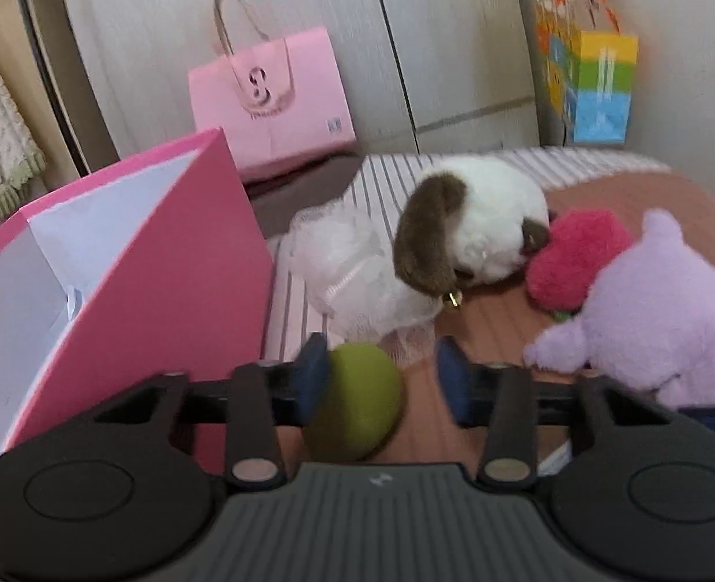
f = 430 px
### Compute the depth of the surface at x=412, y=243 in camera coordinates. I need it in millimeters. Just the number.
173

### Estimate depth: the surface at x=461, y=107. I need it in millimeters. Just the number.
953

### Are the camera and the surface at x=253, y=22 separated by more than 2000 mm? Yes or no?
no

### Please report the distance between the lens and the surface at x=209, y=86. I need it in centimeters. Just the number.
77

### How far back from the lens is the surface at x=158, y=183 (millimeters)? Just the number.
271

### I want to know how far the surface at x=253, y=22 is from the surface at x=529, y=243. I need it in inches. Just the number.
34

